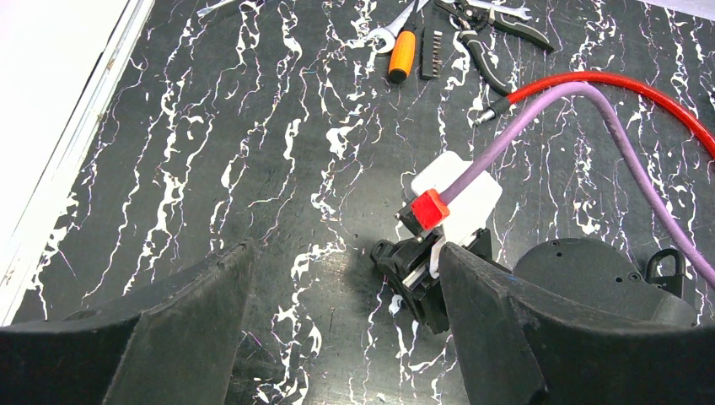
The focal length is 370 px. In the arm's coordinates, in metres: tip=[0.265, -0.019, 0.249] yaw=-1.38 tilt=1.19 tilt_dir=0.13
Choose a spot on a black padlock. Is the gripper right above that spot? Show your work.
Black padlock: at (676, 283)
Going straight down, the gripper lands at: (317, 293)
Error right in the picture ≈ 0.372 m
Error up in the picture ≈ 0.009 m
Picture right, in the arm's axes = (cos(yaw), sin(yaw)) = (cos(-1.38), sin(-1.38)) = (0.190, -0.982)
Picture up, in the arm's axes = (-sin(yaw), cos(yaw)) = (0.982, 0.190)
Move = error right × picture right + error up × picture up = 0.372 × (0.190, -0.982) + 0.009 × (0.982, 0.190) = (0.080, -0.364) m
Target = tip + move = (0.265, -0.019) + (0.080, -0.364) = (0.345, -0.383) m
Length of the move = √(0.080² + (-0.364)²) = 0.373 m
Lined up (within 0.02 m)? 0.373 ≥ 0.02, so no
